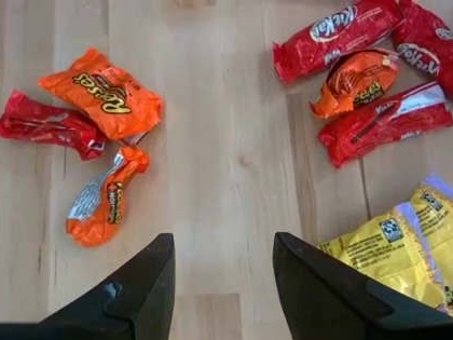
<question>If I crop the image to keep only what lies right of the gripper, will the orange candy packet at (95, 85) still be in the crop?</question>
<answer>no</answer>
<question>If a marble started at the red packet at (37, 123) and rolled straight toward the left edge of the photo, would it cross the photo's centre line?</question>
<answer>no</answer>
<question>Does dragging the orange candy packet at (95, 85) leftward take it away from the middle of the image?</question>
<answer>yes</answer>
